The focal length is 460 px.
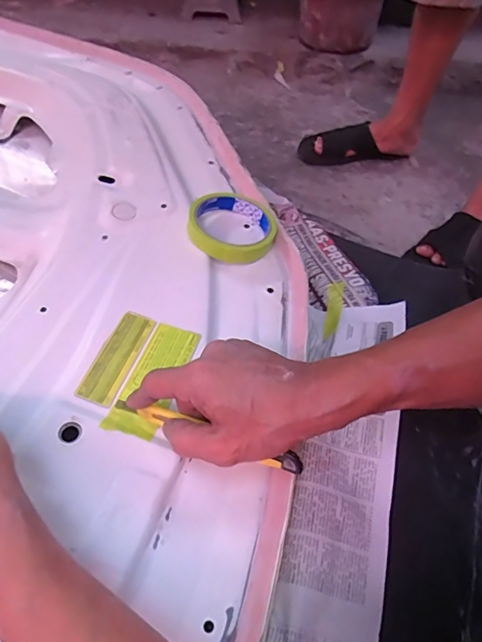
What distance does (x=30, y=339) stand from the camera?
399 mm

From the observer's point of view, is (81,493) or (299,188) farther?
(299,188)

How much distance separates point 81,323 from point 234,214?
0.211 m

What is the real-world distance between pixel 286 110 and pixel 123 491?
115.2 cm

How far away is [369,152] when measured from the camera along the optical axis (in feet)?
3.520

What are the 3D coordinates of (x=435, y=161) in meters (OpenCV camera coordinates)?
(0.469, -0.386, 1.119)

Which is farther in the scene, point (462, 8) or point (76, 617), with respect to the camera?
point (462, 8)

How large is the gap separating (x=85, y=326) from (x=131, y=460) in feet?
0.450

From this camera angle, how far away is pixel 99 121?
64.3cm

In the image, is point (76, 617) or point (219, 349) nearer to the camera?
point (76, 617)

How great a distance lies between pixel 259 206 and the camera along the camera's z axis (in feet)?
1.688

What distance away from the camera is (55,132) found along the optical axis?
2.205 ft

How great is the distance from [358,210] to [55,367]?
76.6cm

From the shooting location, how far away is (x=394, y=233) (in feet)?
3.066

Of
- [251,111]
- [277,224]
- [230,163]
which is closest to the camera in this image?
[277,224]

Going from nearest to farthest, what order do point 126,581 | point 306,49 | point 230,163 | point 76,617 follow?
1. point 76,617
2. point 126,581
3. point 230,163
4. point 306,49

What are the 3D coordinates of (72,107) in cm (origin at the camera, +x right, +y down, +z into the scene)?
(-24.8, -31.5, 68.4)

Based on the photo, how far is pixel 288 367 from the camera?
31.1cm

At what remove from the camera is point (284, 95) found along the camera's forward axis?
4.197ft

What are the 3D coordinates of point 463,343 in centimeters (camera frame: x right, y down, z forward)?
(13.8, 1.4, 28.7)

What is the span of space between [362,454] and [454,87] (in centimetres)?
130.1

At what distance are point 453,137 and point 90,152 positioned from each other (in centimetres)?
97.3

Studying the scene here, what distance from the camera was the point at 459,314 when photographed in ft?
0.992
